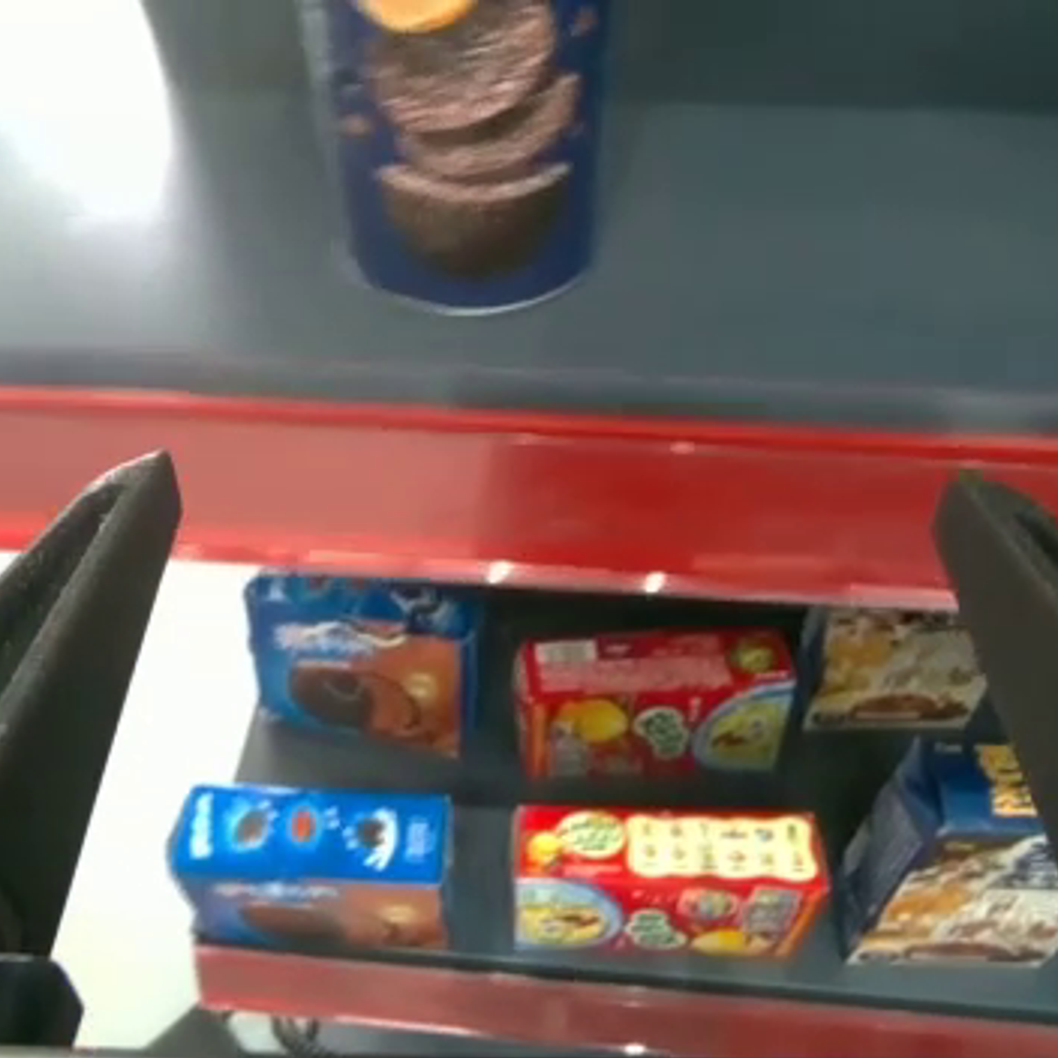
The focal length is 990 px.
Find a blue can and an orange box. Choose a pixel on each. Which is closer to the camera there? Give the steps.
Blue can: at (461, 79), depth ~ 20.0 cm
Orange box: at (641, 882), depth ~ 47.7 cm
Compare the depths: 20.0 < 47.7
Closer: blue can
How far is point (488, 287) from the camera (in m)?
0.24
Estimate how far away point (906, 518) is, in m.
0.22
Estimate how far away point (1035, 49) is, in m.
0.32
